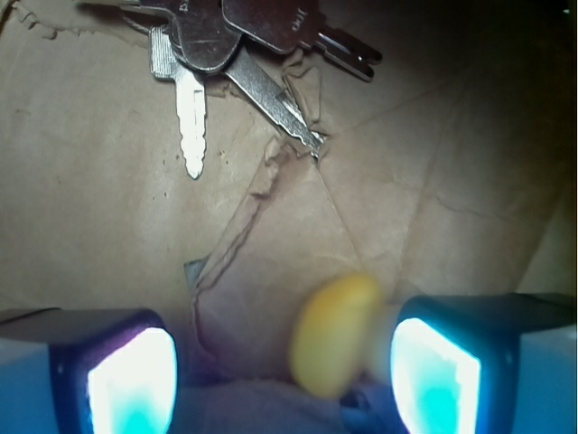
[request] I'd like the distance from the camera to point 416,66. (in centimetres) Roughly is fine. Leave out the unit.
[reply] 10
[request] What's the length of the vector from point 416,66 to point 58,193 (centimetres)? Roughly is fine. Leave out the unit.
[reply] 13
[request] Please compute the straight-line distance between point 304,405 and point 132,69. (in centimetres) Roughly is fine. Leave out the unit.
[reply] 12
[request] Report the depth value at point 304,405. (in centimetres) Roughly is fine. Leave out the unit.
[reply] 9
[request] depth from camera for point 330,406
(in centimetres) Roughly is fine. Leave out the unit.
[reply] 9
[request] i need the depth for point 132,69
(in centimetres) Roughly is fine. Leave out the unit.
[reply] 10
